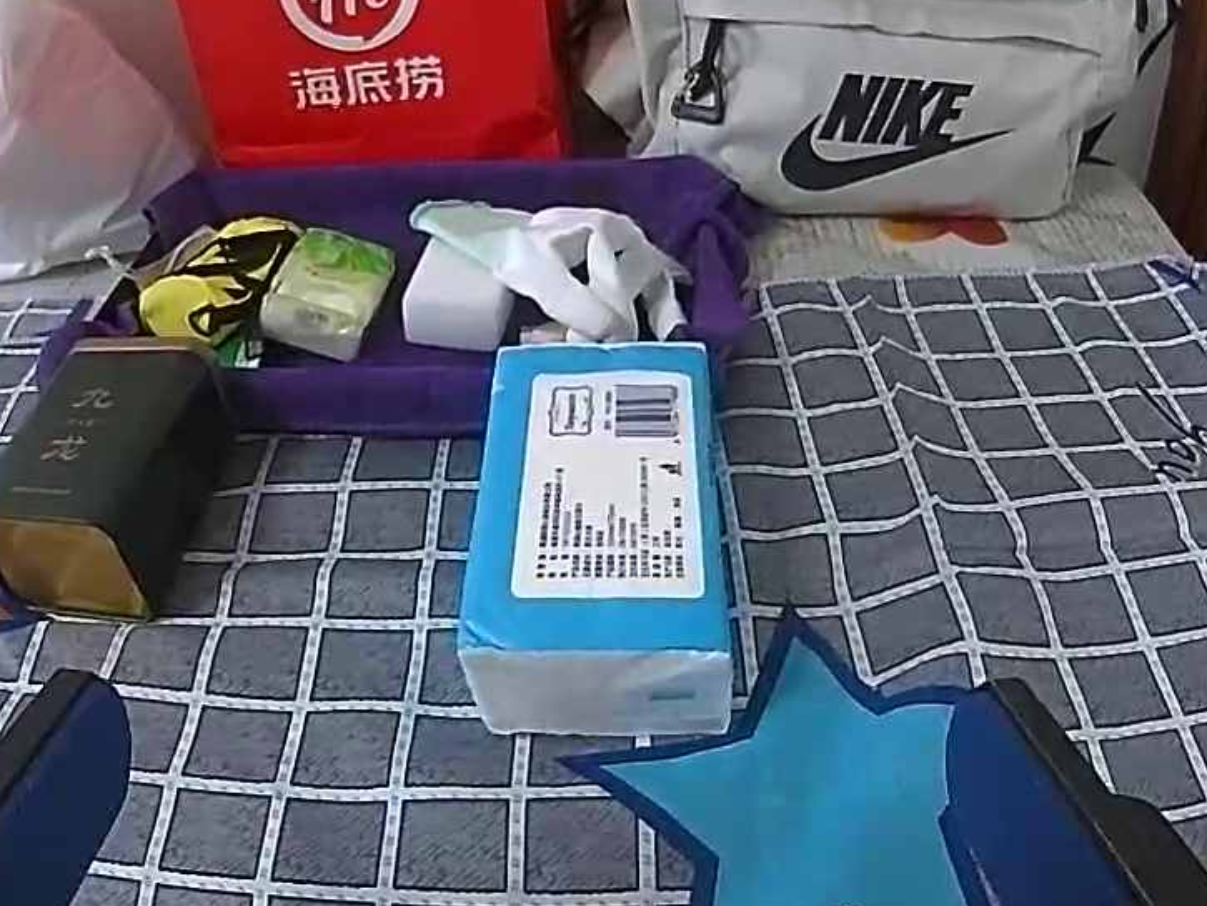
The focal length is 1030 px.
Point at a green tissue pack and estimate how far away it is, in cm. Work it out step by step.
Position in the image: (325, 288)
Opposite edges: (277, 273), (376, 313)
Size in the image = √((376 - 277)² + (313 - 273)²) = 107 px
True size ≈ 5.8 cm
Depth = focal length × true size / size in the image = 1030 × 5.8 / 107 = 55.8 cm
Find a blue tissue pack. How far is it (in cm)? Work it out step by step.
Position in the image: (605, 530)
Opposite edges: (470, 539), (735, 539)
Size in the image = 735 - 470 = 265 px
True size ≈ 9.3 cm
Depth = focal length × true size / size in the image = 1030 × 9.3 / 265 = 36.1 cm
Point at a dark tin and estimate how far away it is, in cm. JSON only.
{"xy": [97, 472], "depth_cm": 39.1}
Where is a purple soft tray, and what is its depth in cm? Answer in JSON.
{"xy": [355, 392], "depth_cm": 47.0}
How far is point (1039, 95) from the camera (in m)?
0.553
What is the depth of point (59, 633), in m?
0.402
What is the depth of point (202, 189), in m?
0.631
